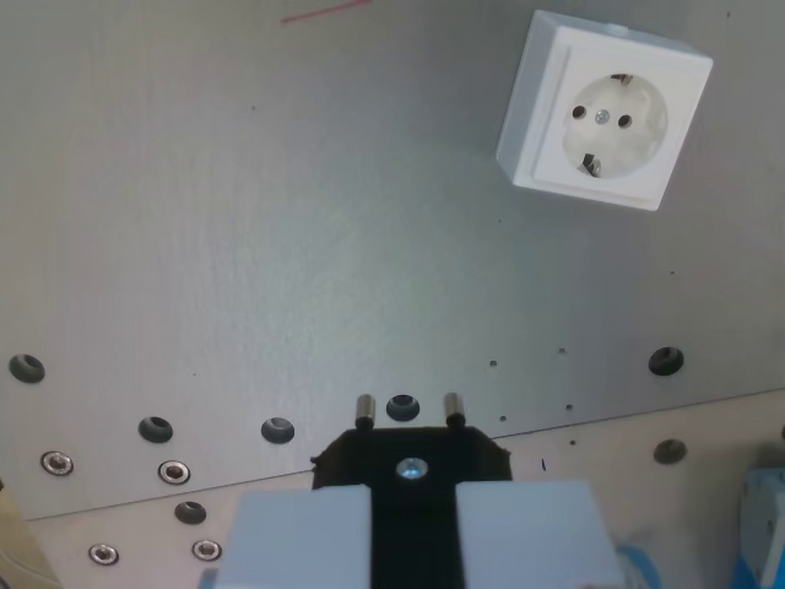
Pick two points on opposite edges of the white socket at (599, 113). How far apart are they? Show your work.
Actual size: about 7.2 cm
Endpoints: (514, 90), (684, 137)
Size in pixels = sqrt((684 - 514)^2 + (137 - 90)^2) = 176 px
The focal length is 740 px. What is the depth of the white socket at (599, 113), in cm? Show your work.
Distance = focal length * actual size / size in pixels = 740 * 7.2 / 176 = 30.3 cm
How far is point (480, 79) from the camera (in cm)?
32.7
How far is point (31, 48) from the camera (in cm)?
32.1
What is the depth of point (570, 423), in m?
0.415
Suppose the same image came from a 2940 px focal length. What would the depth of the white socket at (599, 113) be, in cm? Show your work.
Distance = focal length * actual size / size in pixels = 2940 * 7.2 / 176 = 120.3 cm
